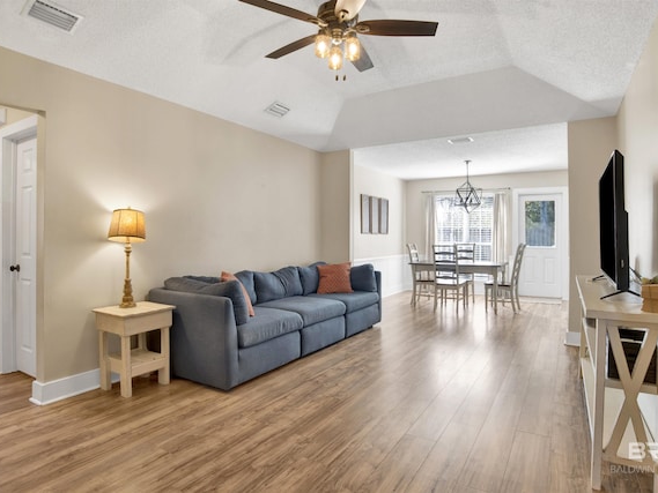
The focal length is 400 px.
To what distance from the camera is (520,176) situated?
7.90 meters

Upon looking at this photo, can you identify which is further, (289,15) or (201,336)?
(201,336)

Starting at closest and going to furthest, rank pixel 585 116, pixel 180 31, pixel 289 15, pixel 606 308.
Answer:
pixel 606 308, pixel 289 15, pixel 180 31, pixel 585 116

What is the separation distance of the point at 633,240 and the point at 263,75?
3.71 m

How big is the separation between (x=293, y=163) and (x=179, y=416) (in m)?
3.66

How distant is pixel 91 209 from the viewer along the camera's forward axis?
10.7 ft

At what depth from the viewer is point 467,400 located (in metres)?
2.93

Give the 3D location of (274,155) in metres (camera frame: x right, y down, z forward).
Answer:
(-0.70, -1.18, 5.21)

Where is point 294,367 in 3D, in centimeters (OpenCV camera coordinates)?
(-32, 111, 371)

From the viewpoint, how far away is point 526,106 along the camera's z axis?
434 cm

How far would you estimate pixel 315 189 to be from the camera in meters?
5.97

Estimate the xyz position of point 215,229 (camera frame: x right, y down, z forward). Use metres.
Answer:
(-1.22, -0.19, 4.36)

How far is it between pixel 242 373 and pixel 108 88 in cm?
259

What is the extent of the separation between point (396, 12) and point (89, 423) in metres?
3.78

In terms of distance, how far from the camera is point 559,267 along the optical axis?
769 cm

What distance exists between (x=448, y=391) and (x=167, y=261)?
8.99 ft

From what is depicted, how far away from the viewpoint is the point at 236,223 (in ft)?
15.2

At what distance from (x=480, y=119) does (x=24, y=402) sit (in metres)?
5.05

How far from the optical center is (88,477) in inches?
80.1

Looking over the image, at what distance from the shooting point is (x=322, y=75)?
4.44 m

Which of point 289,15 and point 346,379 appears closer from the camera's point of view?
point 289,15

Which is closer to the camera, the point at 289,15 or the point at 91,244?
the point at 289,15

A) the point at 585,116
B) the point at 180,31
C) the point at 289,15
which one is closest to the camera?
the point at 289,15
